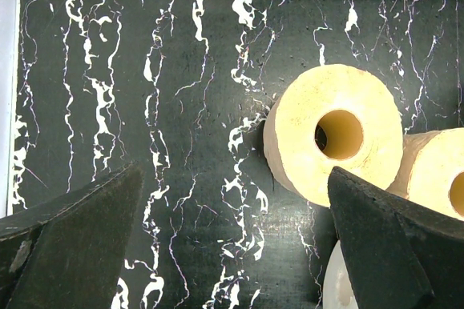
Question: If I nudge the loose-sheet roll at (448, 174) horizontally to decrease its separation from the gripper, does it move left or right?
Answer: Left

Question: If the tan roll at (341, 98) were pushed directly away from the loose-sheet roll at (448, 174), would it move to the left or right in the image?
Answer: Left

